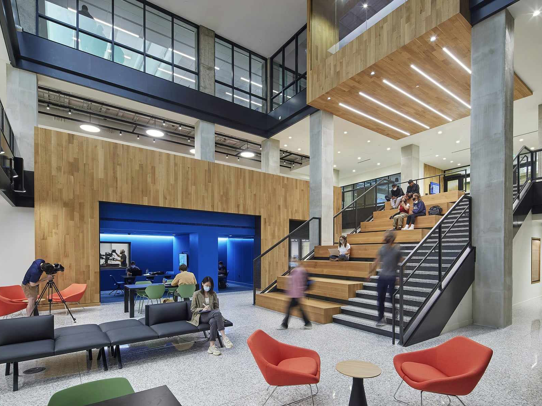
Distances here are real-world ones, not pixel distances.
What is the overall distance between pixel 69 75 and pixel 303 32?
896cm

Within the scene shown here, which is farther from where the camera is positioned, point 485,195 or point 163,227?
point 163,227

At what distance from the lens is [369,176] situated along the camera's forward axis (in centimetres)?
2074

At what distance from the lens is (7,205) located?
843cm

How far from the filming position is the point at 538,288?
35.0 feet

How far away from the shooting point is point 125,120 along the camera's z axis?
12965 mm

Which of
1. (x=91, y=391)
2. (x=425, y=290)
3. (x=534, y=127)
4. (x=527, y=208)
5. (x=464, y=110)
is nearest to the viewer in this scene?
(x=91, y=391)

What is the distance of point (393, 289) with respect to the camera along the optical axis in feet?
20.3

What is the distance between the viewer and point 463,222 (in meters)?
7.24

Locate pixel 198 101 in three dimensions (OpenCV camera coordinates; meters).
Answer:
(-2.82, -3.91, 12.00)

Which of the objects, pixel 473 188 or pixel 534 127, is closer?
pixel 473 188

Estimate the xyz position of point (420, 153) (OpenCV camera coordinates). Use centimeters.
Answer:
(761, -253, 1635)

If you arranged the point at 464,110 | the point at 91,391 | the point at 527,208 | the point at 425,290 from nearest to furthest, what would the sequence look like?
the point at 91,391 < the point at 425,290 < the point at 527,208 < the point at 464,110

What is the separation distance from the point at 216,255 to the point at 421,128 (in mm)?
9436

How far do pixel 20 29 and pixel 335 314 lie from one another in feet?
37.4

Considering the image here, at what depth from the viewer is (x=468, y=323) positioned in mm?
6631

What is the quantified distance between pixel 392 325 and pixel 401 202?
4615mm

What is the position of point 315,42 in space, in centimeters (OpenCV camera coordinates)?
(146, -531, 1046)

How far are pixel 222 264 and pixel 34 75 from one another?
32.7ft

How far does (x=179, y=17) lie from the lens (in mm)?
12036

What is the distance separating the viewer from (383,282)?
6143mm

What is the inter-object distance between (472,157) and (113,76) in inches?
415

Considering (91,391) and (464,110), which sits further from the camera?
(464,110)
